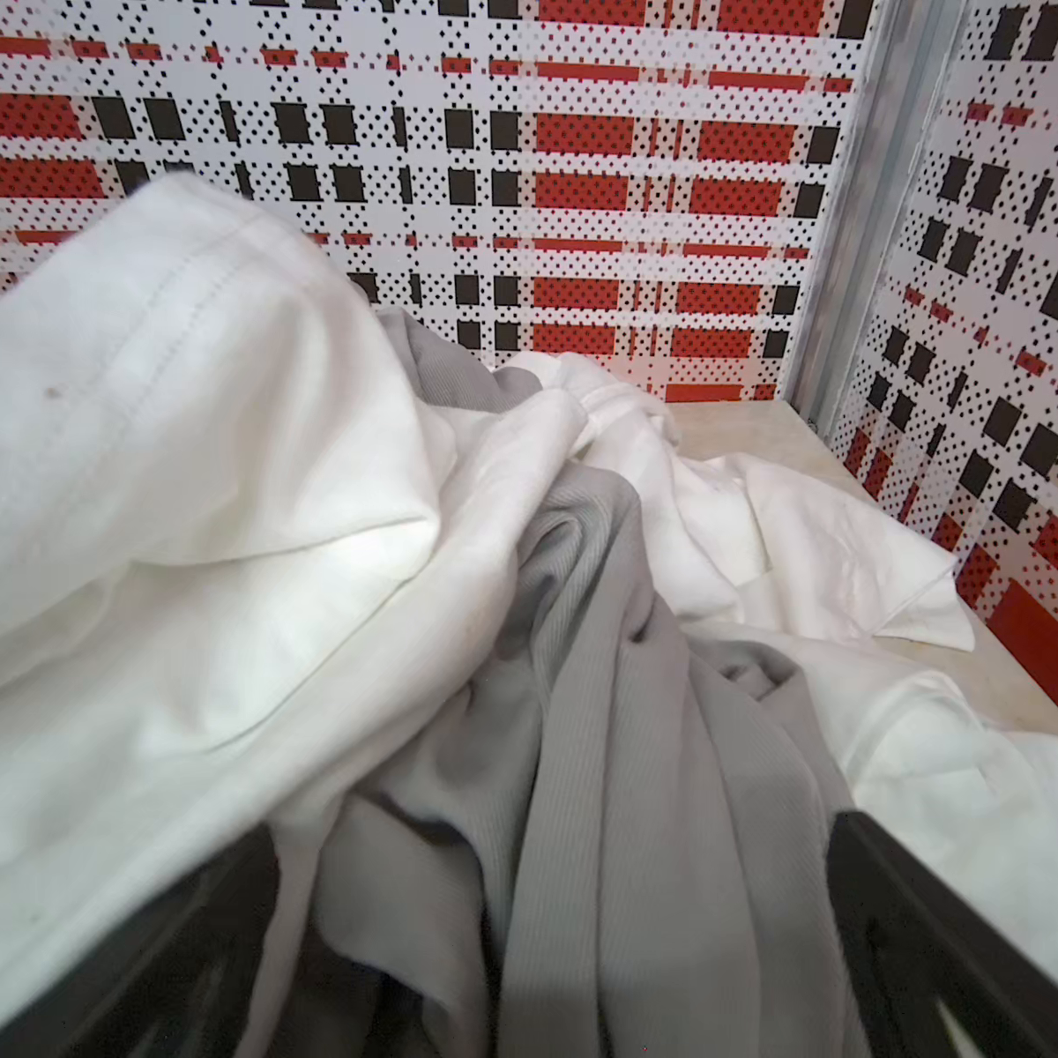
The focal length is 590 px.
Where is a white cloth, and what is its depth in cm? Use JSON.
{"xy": [269, 575], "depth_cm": 11.3}
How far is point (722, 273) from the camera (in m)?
0.463
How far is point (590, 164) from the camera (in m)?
0.418
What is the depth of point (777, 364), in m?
0.504
